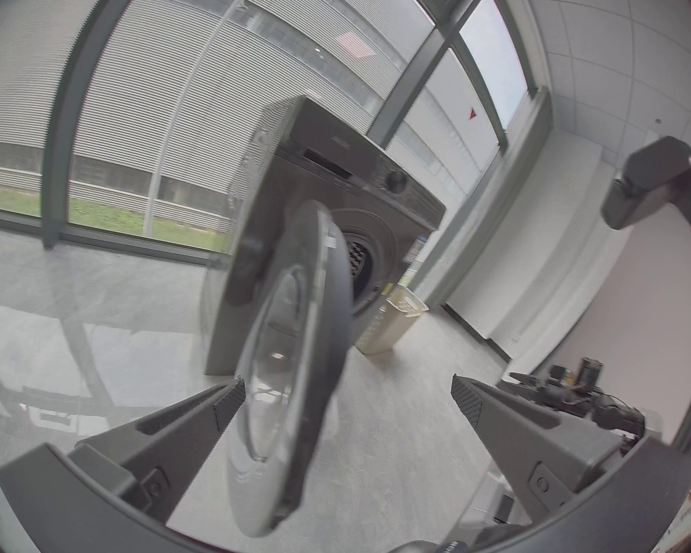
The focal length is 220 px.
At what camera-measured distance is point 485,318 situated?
2.395 m

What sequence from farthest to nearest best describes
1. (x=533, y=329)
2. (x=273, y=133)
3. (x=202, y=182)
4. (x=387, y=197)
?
(x=533, y=329) > (x=202, y=182) > (x=387, y=197) > (x=273, y=133)

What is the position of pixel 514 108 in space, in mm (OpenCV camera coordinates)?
(1815, -1773, 1585)

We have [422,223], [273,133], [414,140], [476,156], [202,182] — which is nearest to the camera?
[273,133]

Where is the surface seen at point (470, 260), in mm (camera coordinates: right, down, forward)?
(1469, -180, 2361)

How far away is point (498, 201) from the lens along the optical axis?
1.940 metres

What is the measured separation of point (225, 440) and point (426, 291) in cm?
220.6

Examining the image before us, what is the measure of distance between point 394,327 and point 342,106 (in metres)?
1.236

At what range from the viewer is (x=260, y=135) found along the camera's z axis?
0.471 meters

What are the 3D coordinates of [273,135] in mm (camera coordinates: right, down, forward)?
(-141, -275, 370)

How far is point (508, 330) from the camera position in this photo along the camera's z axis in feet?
7.647

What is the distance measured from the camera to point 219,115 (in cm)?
75.1

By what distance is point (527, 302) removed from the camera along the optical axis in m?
2.188

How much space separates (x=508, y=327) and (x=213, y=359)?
9.945 ft

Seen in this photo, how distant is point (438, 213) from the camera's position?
676 millimetres

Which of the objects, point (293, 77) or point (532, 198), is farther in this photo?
point (532, 198)

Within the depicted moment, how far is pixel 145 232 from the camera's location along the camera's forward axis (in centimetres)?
86.6

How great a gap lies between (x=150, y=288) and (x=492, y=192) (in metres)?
2.722

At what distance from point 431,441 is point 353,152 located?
1.192 metres

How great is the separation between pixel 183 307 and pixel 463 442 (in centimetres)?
151.3

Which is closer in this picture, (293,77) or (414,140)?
(293,77)

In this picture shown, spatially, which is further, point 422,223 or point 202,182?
point 202,182

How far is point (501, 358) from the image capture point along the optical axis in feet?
7.682
